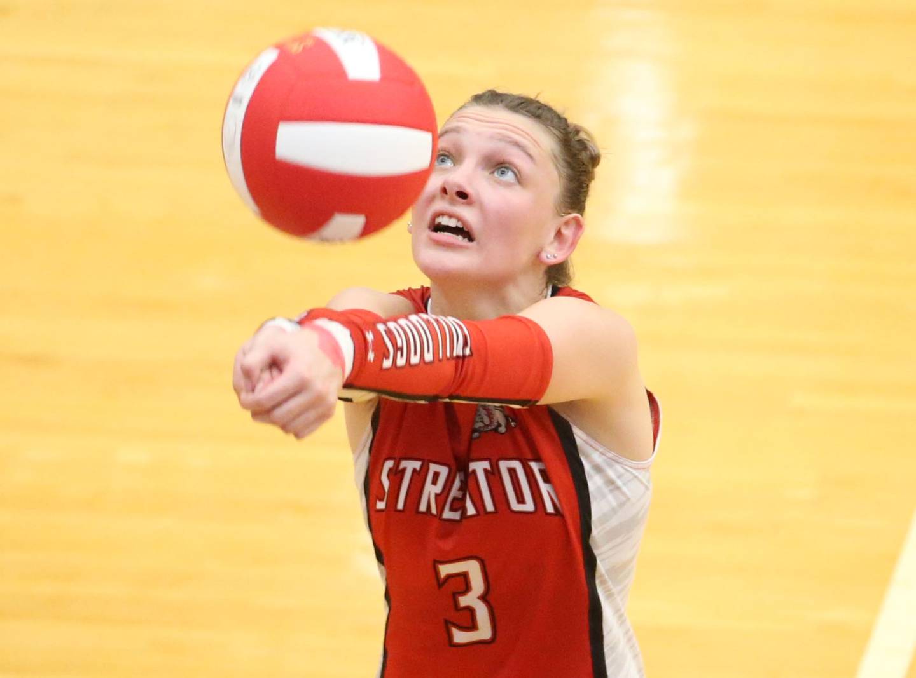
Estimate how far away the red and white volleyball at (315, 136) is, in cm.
827.1
